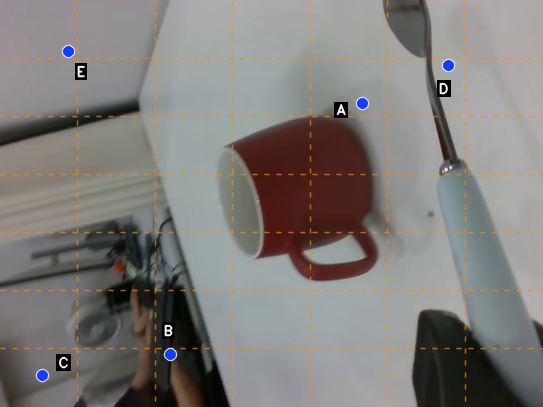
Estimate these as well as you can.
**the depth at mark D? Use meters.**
0.271

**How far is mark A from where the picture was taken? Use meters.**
0.342

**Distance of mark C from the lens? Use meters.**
2.751

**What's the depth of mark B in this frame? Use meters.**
1.367

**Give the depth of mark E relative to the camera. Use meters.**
0.696

